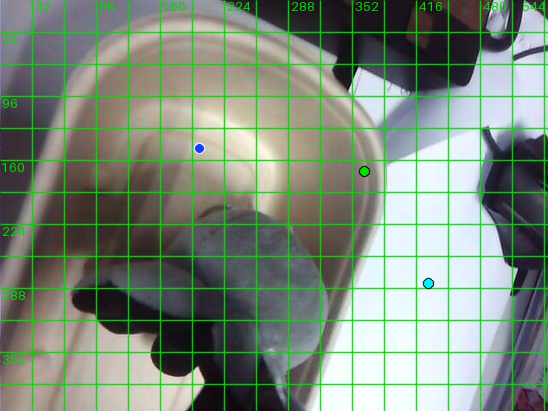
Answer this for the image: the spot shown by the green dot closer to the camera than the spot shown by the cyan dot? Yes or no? Yes
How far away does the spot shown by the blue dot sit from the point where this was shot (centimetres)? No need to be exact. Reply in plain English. I'd estimate 16 cm.
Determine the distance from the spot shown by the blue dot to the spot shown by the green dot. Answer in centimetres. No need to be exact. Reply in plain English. Around 7 cm.
